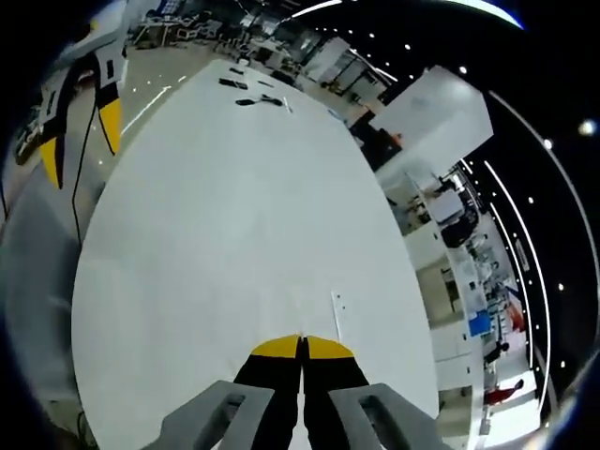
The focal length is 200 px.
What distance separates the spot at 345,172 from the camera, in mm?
903 mm.

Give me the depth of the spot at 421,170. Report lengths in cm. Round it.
234 cm.

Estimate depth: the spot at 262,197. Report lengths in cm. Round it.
51 cm.

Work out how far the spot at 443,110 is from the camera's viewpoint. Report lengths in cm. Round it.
171 cm.

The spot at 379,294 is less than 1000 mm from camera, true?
Yes.

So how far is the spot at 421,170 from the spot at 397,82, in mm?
1751 mm.

